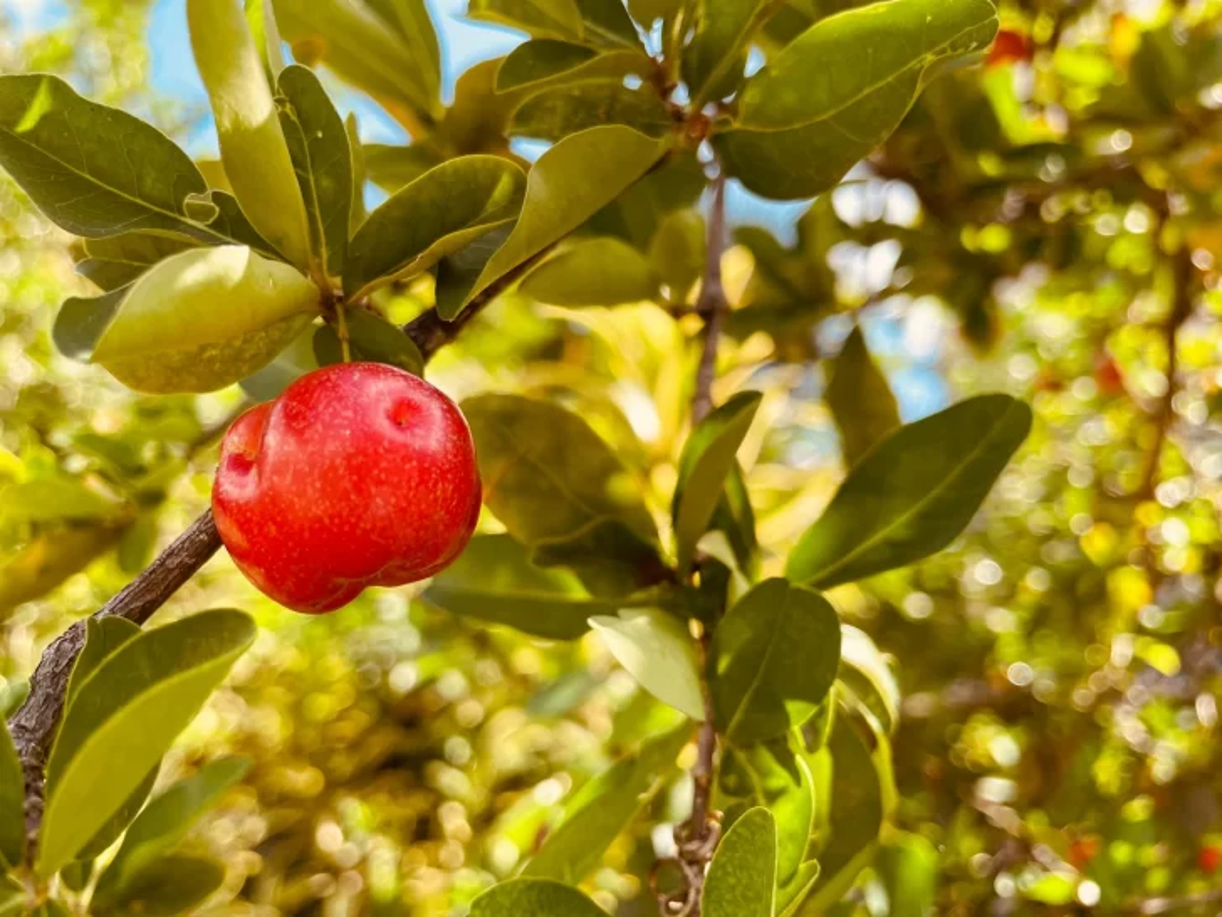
Question: i need the depth for the ripe red fruit at pixel 346,487
Measure in cm.
Answer: 12.2 centimetres

Question: i need the depth for the green leaf at pixel 131,721
Measure in cm.
Answer: 10.2 centimetres

Question: i need the depth for the brown branch at pixel 160,588
Measure in cm.
Answer: 12.3 centimetres

